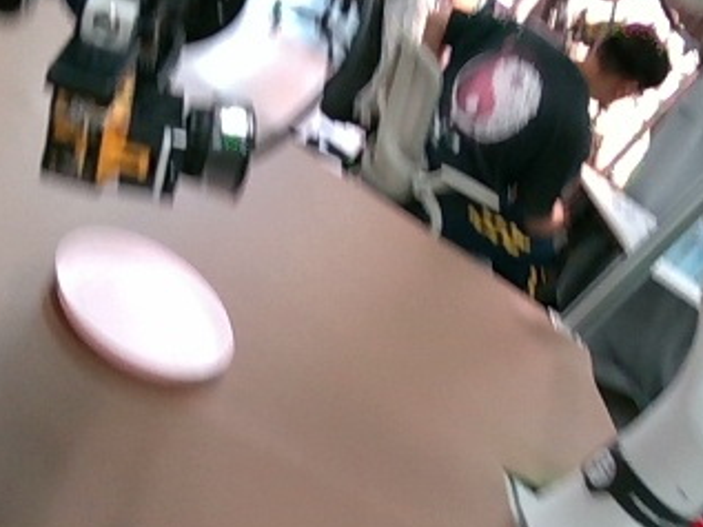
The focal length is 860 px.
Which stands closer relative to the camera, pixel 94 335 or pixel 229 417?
pixel 94 335

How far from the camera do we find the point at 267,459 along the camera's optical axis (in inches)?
31.72

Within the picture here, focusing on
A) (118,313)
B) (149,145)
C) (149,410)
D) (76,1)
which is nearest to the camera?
(76,1)

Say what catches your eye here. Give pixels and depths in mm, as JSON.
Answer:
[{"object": "pink plate", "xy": [145, 308], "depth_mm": 849}]

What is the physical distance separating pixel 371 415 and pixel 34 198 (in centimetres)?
44.0

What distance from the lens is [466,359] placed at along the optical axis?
1.28 m

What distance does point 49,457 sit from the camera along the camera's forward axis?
64.8 centimetres

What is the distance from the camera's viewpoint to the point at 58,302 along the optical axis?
797 mm

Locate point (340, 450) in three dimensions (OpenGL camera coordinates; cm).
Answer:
(-1.2, -19.7, -89.1)

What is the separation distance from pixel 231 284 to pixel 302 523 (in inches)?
13.56

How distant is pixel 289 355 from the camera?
98.0cm

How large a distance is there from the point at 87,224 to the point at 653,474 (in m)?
0.66

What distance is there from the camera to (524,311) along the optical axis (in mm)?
1628

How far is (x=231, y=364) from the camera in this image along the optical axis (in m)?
0.89

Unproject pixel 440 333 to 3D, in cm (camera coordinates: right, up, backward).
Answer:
(13.3, -10.6, -129.2)

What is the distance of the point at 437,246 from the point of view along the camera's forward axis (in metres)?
1.60

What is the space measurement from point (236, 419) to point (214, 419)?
28 mm
